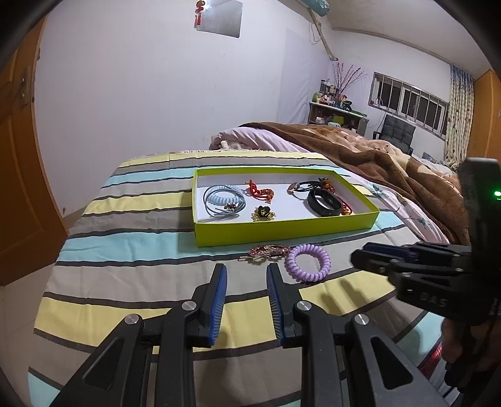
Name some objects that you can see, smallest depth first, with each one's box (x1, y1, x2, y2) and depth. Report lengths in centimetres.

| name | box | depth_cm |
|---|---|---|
| purple spiral hair tie | [285, 244, 331, 281] | 20.3 |
| pink hair clip | [239, 244, 291, 260] | 21.7 |
| light blue bracelet | [203, 185, 246, 217] | 26.4 |
| light blue bracelet | [206, 184, 243, 206] | 28.5 |
| red braided bracelet | [336, 195, 352, 215] | 29.8 |
| black wristband | [307, 188, 343, 217] | 30.0 |
| red braided bracelet | [245, 180, 274, 204] | 30.7 |
| black cord bracelet | [287, 178, 335, 194] | 34.3 |
| black office chair | [373, 115, 416, 155] | 166.8 |

